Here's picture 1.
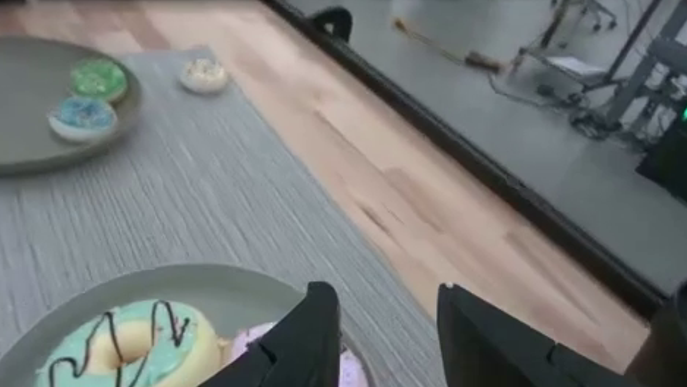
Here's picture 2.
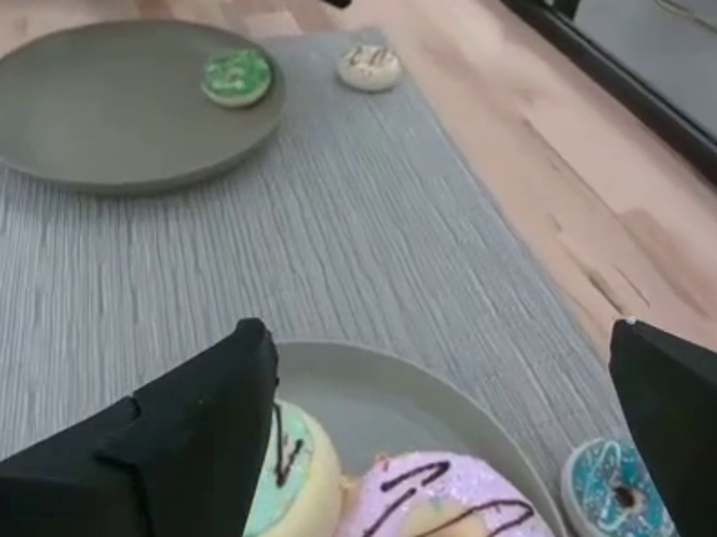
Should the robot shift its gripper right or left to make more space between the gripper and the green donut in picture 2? Right
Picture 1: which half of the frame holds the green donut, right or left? Left
